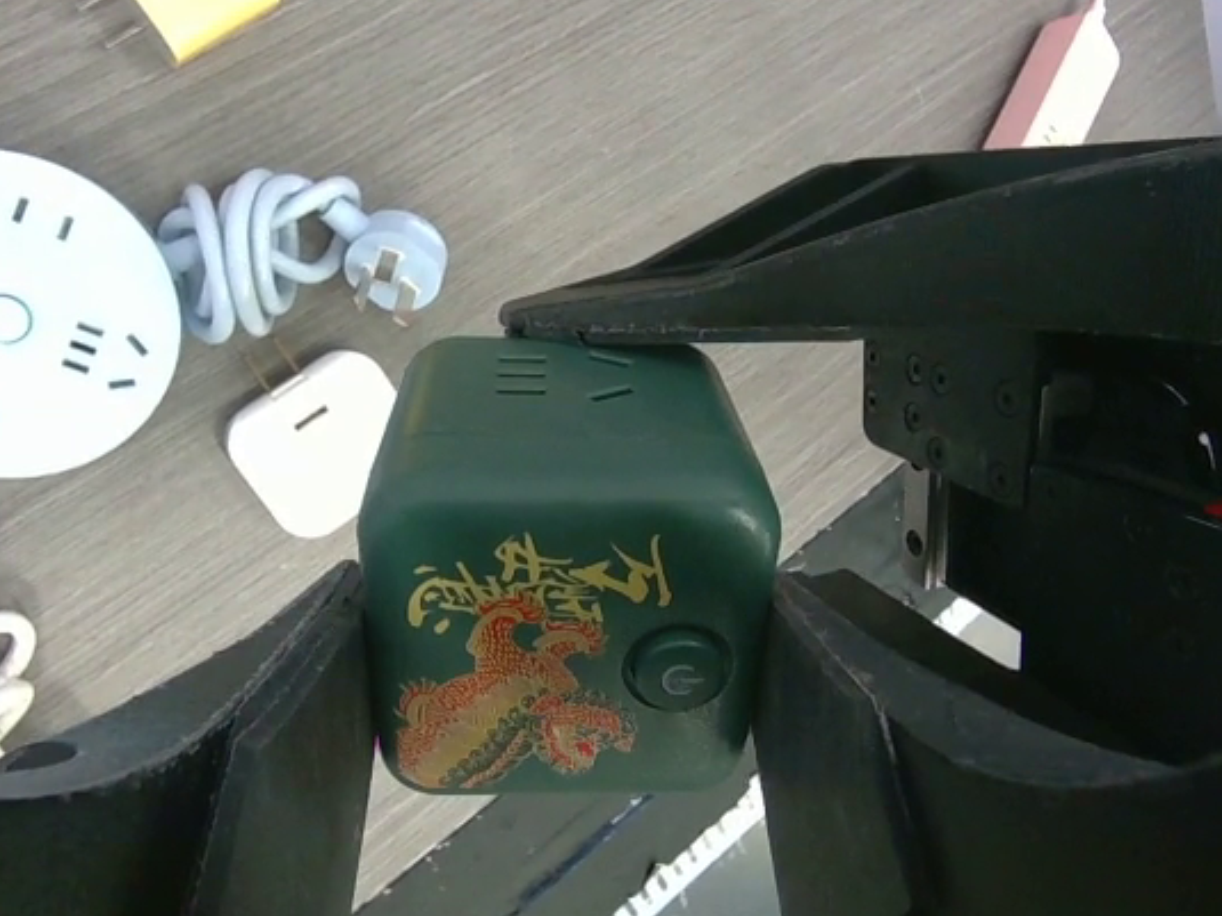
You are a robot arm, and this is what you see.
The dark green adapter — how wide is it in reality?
5.3 cm
